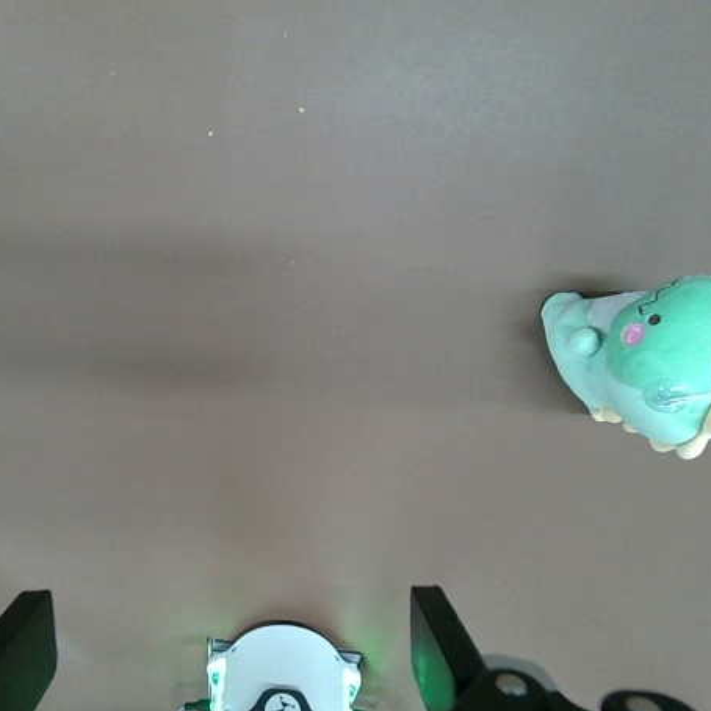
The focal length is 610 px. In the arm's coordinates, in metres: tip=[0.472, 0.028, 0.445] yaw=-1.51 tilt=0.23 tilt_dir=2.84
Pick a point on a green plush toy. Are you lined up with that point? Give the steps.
Green plush toy: pixel (667, 360)
Going straight down, the gripper lands at: (294, 287)
Offset right in the picture: about 0.267 m
Offset up in the picture: about -0.020 m
Picture right, in the arm's axes = (cos(yaw), sin(yaw)) = (cos(-1.51), sin(-1.51)) = (0.061, -0.998)
Picture up, in the arm's axes = (-sin(yaw), cos(yaw)) = (0.998, 0.061)
Move = offset right * picture right + offset up * picture up = 0.267 * (0.061, -0.998) + (-0.020) * (0.998, 0.061) = (-0.004, -0.268) m
Goal = tip + move = (0.472, 0.028) + (-0.004, -0.268) = (0.468, -0.240) m
Length of the move = sqrt((-0.004)^2 + (-0.268)^2) = 0.268 m
Lined up (within 0.02 m)? 0.268 >= 0.02, so no
